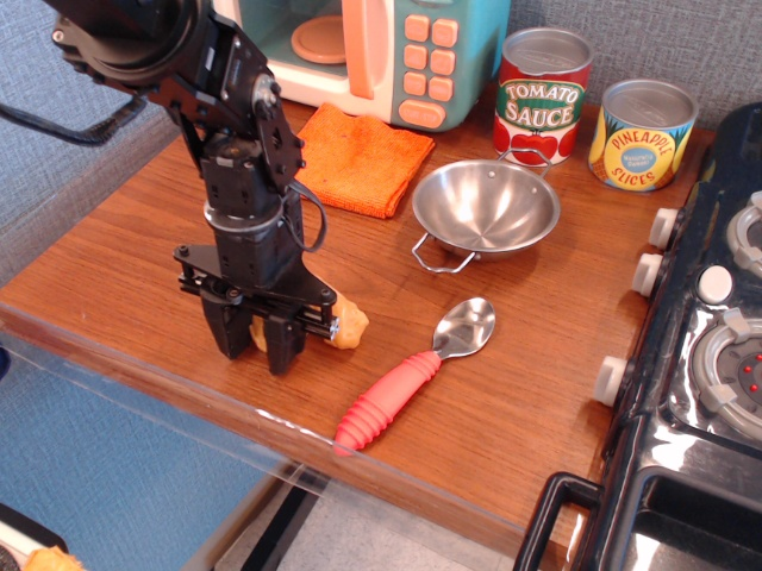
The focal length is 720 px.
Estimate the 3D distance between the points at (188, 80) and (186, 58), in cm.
2.6
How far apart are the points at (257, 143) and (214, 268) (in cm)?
8.5
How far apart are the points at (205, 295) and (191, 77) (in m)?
0.161
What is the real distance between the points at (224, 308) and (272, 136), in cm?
12.3
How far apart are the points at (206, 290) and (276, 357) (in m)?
0.055
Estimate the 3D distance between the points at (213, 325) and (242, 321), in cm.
2.1
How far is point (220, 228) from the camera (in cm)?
35.8
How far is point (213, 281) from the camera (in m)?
0.412
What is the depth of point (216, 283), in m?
0.412
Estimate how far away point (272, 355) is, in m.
0.416
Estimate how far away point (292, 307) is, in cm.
39.5
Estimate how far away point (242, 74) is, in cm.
30.1
